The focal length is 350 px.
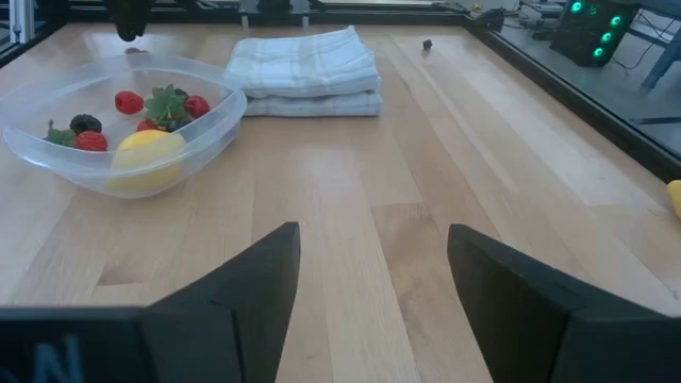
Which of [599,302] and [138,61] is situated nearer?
[599,302]

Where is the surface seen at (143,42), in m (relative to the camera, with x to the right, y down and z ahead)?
(-0.297, -0.224, 0.520)

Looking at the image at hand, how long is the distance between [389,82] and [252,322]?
427 millimetres

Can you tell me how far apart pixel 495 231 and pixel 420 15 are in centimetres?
51.2

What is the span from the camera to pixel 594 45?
2.30 metres

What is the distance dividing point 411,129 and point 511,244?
163 mm

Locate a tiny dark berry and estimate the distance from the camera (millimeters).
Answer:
(427,45), 552 millimeters

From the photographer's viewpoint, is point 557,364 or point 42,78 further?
point 42,78

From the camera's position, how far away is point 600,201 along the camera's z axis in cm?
29.7

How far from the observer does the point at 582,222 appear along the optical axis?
0.28 meters

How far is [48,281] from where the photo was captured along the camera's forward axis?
0.21 m

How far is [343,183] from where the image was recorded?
29.9 cm

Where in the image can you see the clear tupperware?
(117, 121)

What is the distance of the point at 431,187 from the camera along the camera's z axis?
0.983 ft

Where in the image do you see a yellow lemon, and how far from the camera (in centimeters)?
(147,154), 24.3 centimeters

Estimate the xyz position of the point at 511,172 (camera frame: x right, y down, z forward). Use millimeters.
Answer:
(160, -16, 322)

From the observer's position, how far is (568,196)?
0.30 metres

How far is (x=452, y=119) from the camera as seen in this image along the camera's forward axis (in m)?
0.39

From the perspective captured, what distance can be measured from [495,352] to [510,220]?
0.22 meters

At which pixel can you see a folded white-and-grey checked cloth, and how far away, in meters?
[309, 69], 0.374 meters

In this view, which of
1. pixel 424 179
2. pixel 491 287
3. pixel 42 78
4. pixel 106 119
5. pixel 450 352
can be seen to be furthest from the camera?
pixel 42 78
